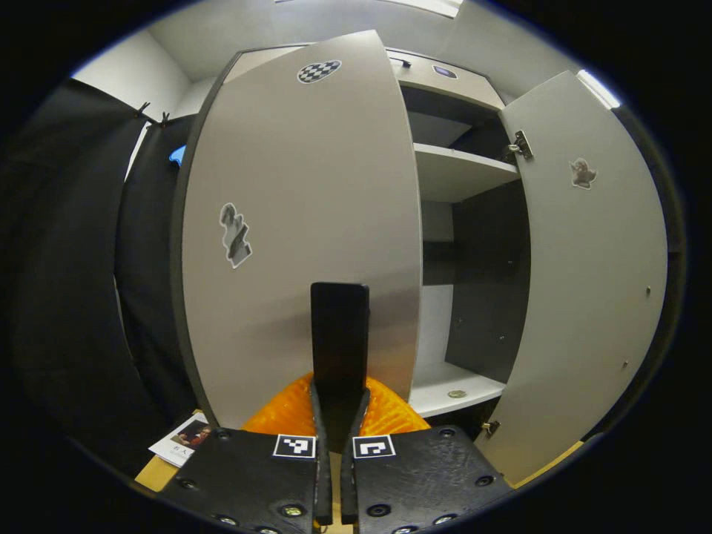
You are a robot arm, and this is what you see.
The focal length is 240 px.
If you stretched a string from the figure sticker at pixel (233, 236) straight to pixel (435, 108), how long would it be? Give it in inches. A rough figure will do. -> Just about 17 inches.
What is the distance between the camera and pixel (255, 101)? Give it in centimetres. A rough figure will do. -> I'd estimate 18 centimetres.
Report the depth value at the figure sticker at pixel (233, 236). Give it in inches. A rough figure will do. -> Looks like 7 inches.
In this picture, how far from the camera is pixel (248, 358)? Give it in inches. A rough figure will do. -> Approximately 7 inches.
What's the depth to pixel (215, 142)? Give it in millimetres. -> About 183 millimetres.
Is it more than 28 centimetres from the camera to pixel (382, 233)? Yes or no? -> no
